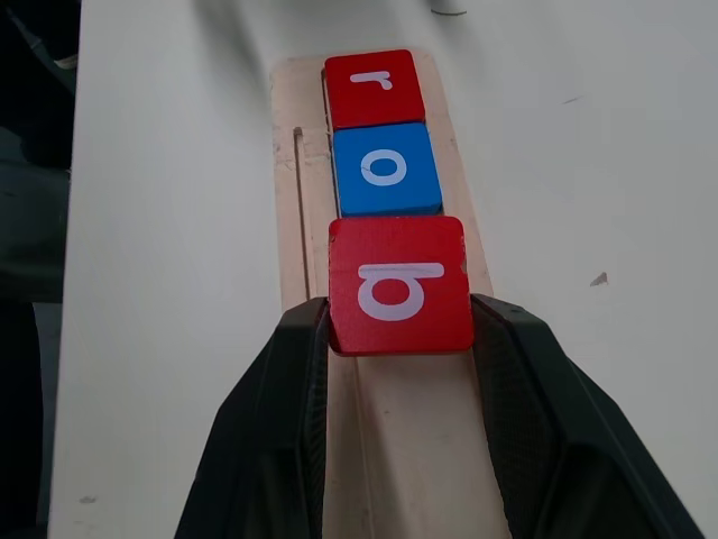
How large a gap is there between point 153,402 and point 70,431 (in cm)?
2.4

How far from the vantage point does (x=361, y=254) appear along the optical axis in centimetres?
9.9

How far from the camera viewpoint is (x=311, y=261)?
5.24 inches

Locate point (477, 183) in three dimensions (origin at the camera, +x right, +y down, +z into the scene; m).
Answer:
(0.041, -0.029, 0.147)

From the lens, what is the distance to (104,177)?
150mm

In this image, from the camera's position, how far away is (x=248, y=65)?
16.5 cm

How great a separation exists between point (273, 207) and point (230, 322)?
4.0cm

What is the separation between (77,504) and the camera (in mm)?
115

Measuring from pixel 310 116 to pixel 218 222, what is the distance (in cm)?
4.7

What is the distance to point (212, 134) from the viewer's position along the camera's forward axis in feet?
0.51

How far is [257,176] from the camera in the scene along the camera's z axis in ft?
0.49

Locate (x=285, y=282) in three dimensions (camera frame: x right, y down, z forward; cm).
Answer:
(-2.0, 0.4, 13.1)

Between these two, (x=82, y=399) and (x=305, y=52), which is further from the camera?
(x=305, y=52)

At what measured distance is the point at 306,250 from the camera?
0.13 m

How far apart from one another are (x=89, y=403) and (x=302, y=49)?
14.1 centimetres

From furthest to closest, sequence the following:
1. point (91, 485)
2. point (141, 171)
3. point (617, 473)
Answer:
point (141, 171) > point (91, 485) > point (617, 473)

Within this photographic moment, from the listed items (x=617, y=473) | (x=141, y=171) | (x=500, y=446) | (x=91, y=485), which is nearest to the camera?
(x=617, y=473)

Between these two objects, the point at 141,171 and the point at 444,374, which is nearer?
the point at 444,374

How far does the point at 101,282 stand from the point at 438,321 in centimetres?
10.7

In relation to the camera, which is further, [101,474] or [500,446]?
[101,474]

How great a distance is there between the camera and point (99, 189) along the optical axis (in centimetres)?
14.9

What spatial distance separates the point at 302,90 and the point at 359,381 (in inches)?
3.96

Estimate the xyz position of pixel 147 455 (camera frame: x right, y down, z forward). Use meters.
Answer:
(-0.056, 0.050, 0.120)
